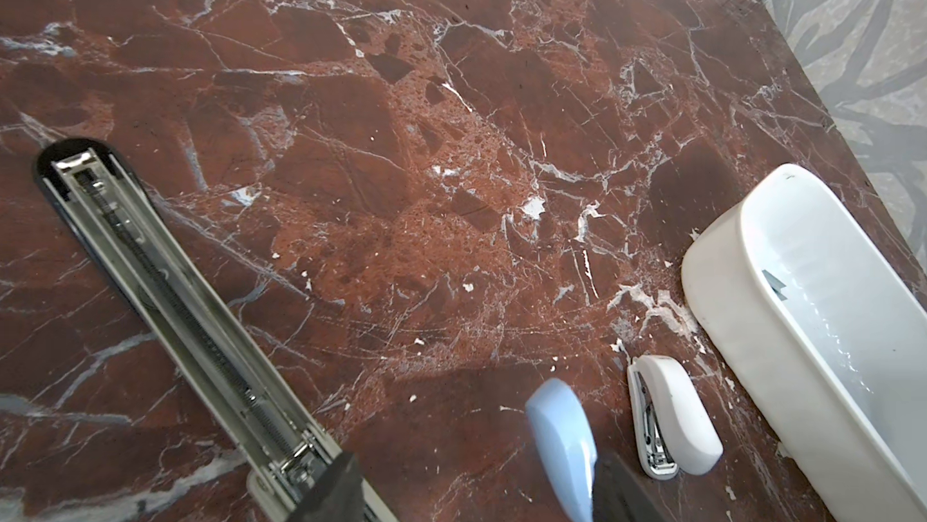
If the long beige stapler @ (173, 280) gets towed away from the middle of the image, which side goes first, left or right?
Left.
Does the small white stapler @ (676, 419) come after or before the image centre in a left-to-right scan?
After.
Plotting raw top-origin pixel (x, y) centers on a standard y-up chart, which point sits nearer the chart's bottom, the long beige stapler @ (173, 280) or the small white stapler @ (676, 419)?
The long beige stapler.
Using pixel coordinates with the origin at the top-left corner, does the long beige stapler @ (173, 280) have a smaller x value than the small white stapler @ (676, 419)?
Yes.
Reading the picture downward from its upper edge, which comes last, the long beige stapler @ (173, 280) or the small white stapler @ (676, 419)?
The small white stapler.
